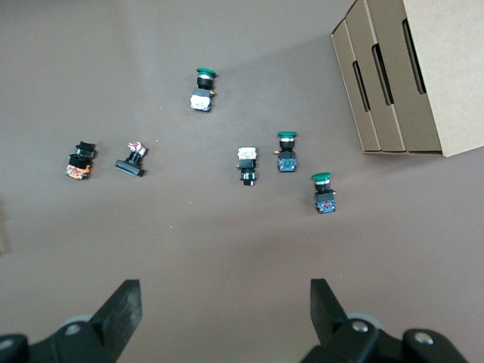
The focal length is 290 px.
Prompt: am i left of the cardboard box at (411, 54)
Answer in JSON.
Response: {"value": true}

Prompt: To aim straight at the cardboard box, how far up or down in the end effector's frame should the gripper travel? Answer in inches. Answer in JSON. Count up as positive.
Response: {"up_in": 7.5}

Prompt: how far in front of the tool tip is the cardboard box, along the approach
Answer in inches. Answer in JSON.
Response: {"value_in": 8.2}

